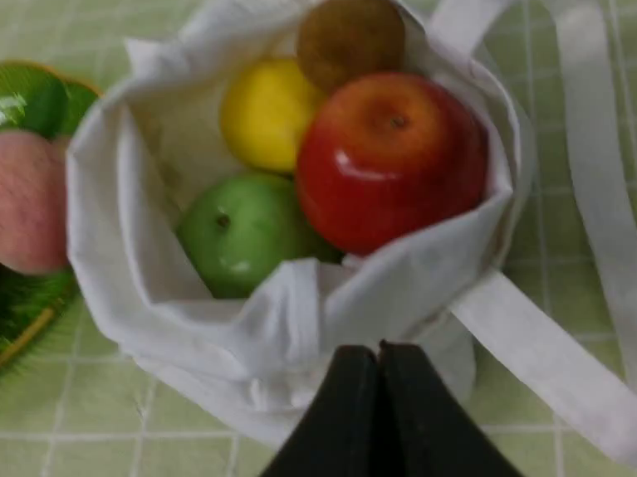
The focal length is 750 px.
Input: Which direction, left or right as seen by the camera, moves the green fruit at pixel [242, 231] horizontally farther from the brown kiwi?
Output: left
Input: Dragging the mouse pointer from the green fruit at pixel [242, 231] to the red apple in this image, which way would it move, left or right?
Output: right
